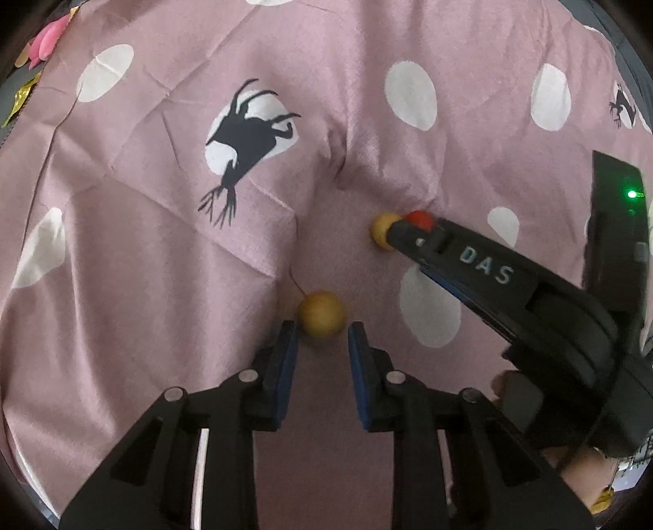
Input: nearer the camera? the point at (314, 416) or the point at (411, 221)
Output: The point at (314, 416)
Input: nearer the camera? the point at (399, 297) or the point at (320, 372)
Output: The point at (320, 372)
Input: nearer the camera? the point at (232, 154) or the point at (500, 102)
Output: The point at (232, 154)
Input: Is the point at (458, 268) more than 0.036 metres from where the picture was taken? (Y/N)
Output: Y
